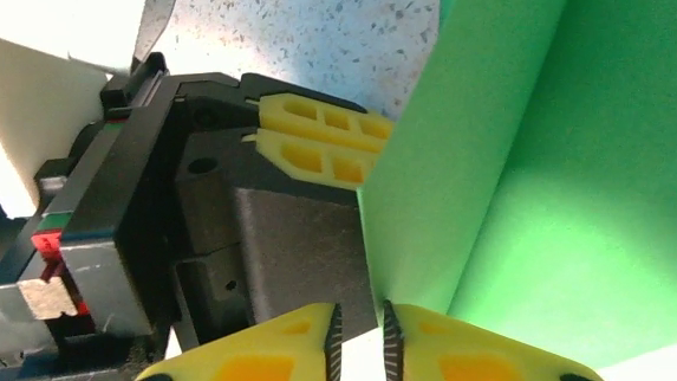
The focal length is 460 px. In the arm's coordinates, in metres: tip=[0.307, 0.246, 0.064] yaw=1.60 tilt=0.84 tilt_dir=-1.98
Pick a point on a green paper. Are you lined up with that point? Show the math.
Green paper: pixel (599, 264)
Where the gripper would land if lowered vertically: (502, 255)
Offset right in the picture ≈ 0.026 m
Offset up in the picture ≈ 0.004 m
Picture right, in the arm's axes = (cos(yaw), sin(yaw)) = (cos(1.60), sin(1.60)) = (-0.029, 1.000)
Picture up, in the arm's axes = (-sin(yaw), cos(yaw)) = (-1.000, -0.029)
Move = offset right · picture right + offset up · picture up = 0.026 · (-0.029, 1.000) + 0.004 · (-1.000, -0.029) = (-0.005, 0.026) m
New position = tip + move = (0.307, 0.246) + (-0.005, 0.026) = (0.302, 0.272) m
Length of the move = √((-0.005)² + 0.026²) = 0.026 m
Lined up (within 0.02 m)? 0.026 ≥ 0.02, so no
